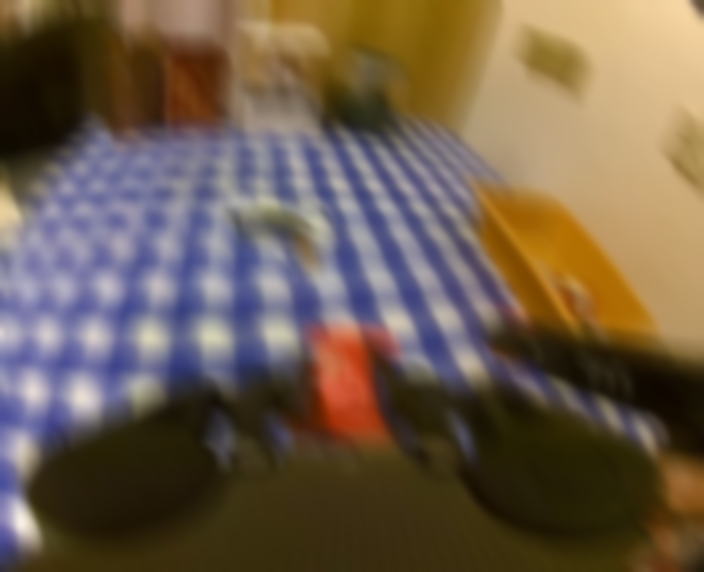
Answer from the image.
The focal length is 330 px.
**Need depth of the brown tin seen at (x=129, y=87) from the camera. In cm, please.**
Approximately 39.4cm

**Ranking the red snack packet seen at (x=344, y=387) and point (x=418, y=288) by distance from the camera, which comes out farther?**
Point (x=418, y=288)

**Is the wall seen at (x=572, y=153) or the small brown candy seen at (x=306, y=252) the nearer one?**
The small brown candy

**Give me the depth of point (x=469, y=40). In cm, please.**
Approximately 58.4cm

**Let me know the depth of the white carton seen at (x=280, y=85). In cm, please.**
Approximately 46.5cm

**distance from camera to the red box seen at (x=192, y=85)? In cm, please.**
Approximately 44.6cm

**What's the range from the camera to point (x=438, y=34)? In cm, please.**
Approximately 56.5cm

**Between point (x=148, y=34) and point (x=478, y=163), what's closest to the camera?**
Point (x=148, y=34)

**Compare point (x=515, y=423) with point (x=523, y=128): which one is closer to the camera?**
Point (x=515, y=423)

